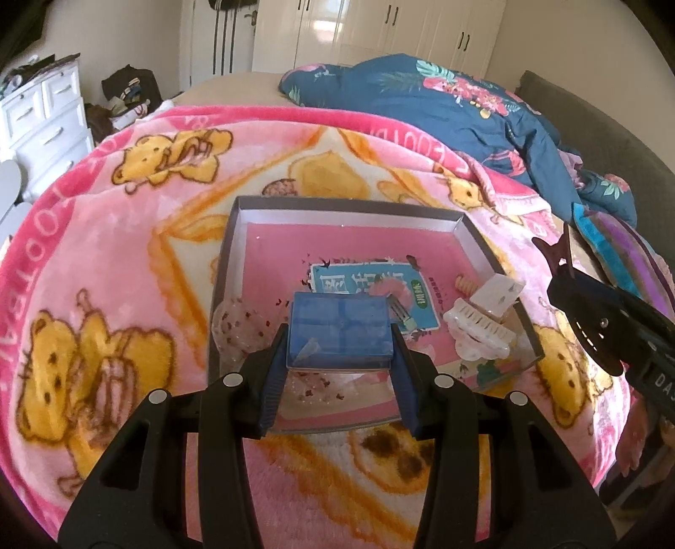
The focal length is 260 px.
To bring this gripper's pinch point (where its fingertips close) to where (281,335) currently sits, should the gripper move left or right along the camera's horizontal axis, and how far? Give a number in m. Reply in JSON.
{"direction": "left", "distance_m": 0.023}

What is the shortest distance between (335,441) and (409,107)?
58.6 cm

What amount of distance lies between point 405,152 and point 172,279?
0.44m

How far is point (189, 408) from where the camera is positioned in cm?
6.5

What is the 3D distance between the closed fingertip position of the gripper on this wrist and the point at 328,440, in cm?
9.6

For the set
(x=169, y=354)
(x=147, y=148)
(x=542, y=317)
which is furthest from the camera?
(x=147, y=148)

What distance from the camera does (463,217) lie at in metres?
0.34

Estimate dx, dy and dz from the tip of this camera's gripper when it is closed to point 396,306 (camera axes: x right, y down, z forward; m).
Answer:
(0.052, -0.003, 0.091)

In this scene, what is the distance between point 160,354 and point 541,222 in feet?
2.37

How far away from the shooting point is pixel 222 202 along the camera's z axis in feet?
0.99

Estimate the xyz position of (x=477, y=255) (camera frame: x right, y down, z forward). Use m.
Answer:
(0.188, -0.018, 0.314)

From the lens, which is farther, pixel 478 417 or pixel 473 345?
pixel 473 345

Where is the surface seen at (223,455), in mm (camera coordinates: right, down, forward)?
(-27, 45, 46)

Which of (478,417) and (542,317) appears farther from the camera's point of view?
(542,317)

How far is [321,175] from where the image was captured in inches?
15.21

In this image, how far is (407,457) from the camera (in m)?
0.16

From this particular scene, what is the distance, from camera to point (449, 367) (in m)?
0.22

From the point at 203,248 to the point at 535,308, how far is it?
431 mm

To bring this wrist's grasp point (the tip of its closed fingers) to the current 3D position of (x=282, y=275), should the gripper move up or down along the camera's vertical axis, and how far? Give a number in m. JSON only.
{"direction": "up", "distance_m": 0.028}

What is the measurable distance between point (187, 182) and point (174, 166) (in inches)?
2.48

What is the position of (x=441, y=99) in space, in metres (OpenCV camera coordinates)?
(0.231, -0.377, 0.454)

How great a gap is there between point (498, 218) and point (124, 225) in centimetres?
58.6

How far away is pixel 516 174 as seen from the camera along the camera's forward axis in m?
0.55

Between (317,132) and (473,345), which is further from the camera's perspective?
(317,132)

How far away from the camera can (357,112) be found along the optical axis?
1.568ft

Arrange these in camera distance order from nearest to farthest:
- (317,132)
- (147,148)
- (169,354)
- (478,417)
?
(478,417), (169,354), (147,148), (317,132)

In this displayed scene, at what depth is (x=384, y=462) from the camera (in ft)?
0.51
